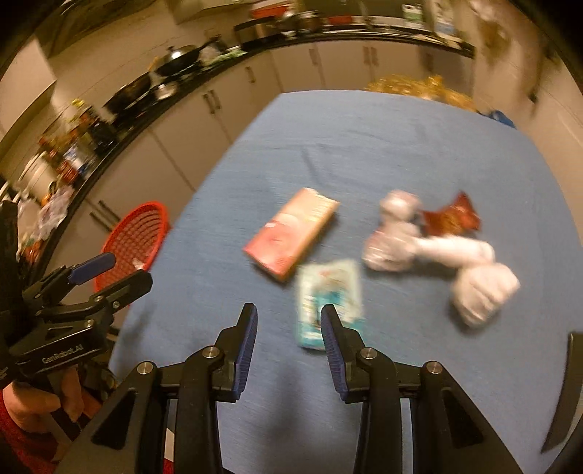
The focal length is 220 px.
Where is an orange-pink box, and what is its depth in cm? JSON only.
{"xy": [291, 233], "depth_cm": 22.1}
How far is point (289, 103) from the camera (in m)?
0.45
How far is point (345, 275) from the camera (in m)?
0.19
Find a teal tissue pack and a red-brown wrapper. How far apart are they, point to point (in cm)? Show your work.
Teal tissue pack: at (329, 291), depth ≈ 18.8 cm
Red-brown wrapper: at (452, 216), depth ≈ 18.0 cm
Difference across the image ≈ 15.0 cm
Depth difference = 18.8 − 18.0 = 0.8 cm
Total distance = √(difference across the image² + depth difference²) = √(15.0² + 0.8²) = 15.0 cm
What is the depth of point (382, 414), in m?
0.05
